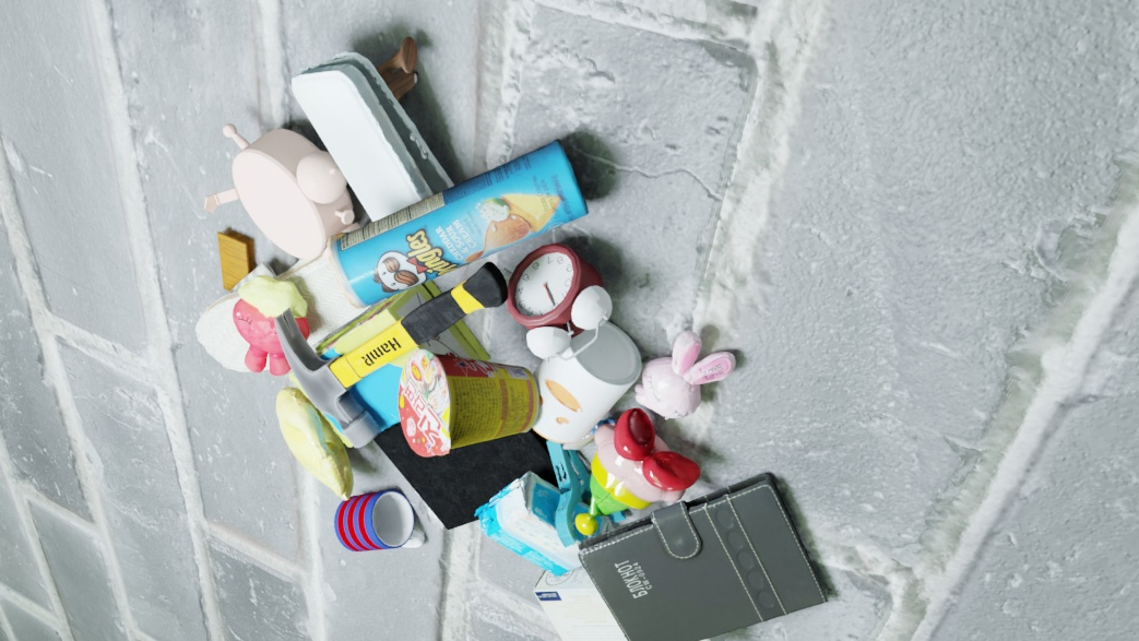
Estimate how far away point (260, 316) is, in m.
1.109
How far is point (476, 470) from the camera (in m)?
1.172
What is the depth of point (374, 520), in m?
1.283
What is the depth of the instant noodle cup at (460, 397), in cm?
96.5
